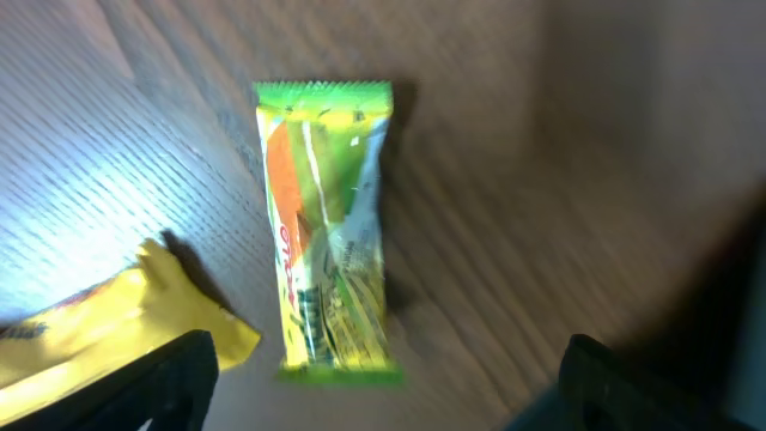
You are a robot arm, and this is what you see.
[INFO] forward distance from fingertips along the tool axis to the yellow packet at (86, 337): 36 mm.
[INFO] TCP lateral offset to the yellow packet at (86, 337): Left 108 mm.
